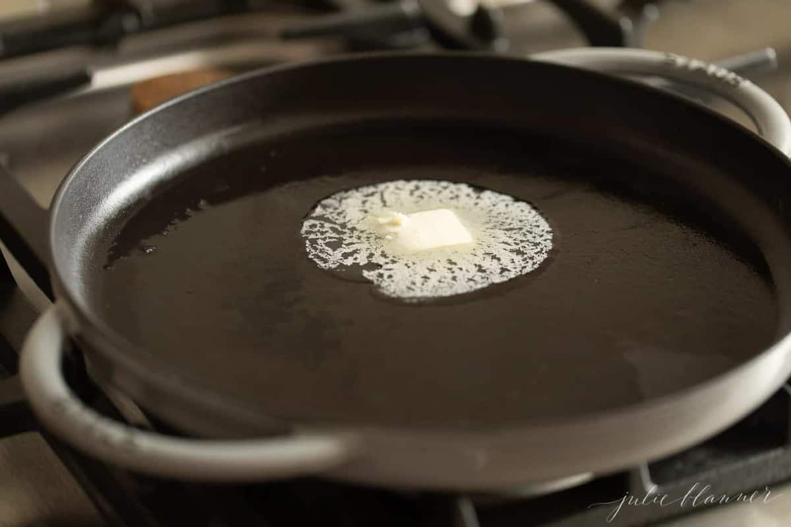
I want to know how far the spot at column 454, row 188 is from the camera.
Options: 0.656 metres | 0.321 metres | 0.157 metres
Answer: 0.656 metres
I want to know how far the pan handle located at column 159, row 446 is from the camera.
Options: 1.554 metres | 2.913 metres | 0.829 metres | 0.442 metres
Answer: 0.442 metres
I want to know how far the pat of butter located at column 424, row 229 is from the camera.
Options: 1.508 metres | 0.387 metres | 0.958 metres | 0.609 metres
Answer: 0.609 metres
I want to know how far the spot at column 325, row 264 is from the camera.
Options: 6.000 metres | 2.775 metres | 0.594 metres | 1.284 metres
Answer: 0.594 metres
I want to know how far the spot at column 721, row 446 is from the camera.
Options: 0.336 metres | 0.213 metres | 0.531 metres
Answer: 0.531 metres
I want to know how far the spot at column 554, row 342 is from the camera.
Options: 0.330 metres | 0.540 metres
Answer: 0.540 metres
